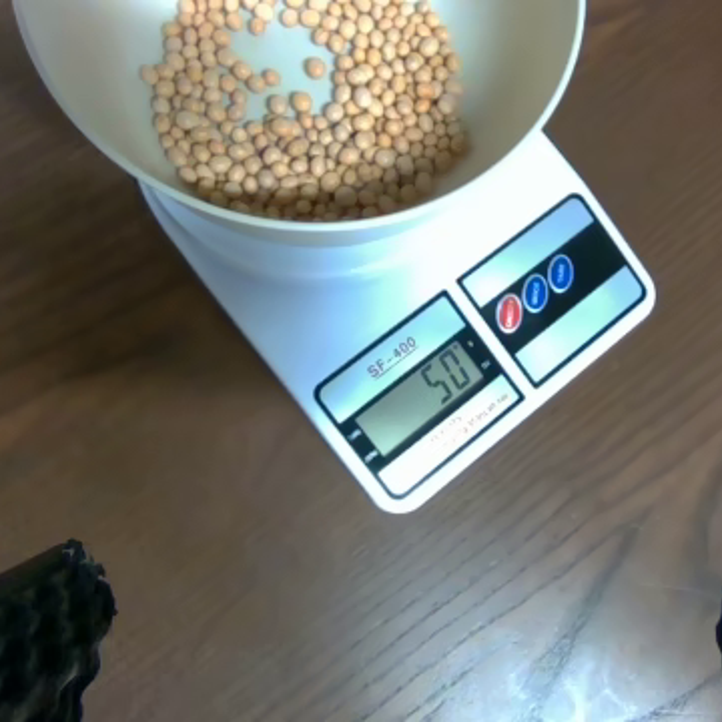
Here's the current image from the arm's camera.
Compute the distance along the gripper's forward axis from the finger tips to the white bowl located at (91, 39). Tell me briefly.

Around 16.0 cm forward.

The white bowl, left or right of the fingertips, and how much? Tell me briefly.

Just about 10.5 cm to the left.

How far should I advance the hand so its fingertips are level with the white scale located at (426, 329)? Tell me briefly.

Estimated 16.9 cm.

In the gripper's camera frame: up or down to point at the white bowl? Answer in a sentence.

It has to go up to point at the white bowl.

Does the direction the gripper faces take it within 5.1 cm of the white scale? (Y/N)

Y

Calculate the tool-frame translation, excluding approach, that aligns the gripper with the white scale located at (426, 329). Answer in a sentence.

It's 0.2 cm to the right and 3.1 cm down in the gripper's frame.

